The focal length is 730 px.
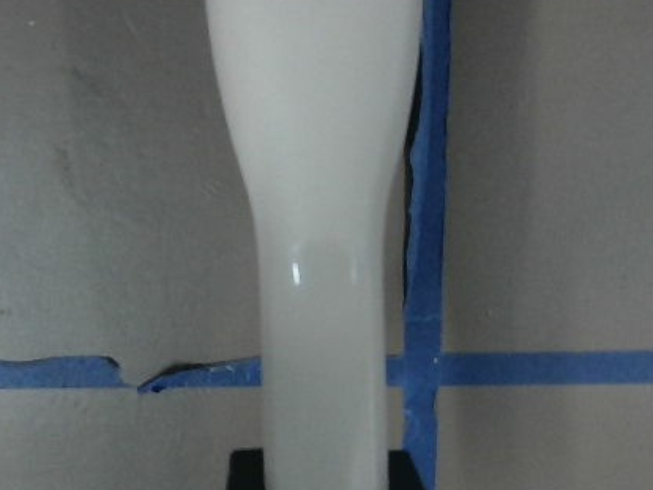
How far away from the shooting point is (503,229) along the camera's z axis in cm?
19.2

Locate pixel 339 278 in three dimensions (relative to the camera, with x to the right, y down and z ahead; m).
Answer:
(0.002, 0.006, 0.127)

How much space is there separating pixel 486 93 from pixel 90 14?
0.098 metres

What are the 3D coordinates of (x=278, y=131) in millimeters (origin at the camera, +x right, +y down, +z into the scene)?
(-8, -19, 124)

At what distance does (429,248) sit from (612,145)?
0.051 m

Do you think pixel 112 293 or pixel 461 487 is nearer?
pixel 112 293

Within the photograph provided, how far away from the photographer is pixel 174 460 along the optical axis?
21.2cm

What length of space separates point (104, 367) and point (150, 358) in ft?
0.044

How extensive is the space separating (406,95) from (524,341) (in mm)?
97

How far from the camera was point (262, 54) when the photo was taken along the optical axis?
12.2cm

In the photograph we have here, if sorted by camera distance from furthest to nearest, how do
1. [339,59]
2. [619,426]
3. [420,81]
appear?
[619,426] > [420,81] > [339,59]

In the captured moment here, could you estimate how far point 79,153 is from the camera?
18.3 cm

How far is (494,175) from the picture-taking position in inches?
7.38

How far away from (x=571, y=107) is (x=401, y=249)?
0.178ft

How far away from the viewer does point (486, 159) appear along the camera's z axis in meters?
0.186

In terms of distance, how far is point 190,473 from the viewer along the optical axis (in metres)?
0.213

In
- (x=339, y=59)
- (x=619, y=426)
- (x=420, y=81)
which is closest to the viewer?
(x=339, y=59)

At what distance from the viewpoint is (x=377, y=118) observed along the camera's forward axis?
0.414 ft

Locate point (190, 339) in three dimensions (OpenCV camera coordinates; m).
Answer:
(-0.038, 0.026, 0.200)

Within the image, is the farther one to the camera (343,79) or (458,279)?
(458,279)

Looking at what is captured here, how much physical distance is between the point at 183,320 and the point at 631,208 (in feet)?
0.395

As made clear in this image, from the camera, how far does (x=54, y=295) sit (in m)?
0.195

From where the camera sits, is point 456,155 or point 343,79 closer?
point 343,79
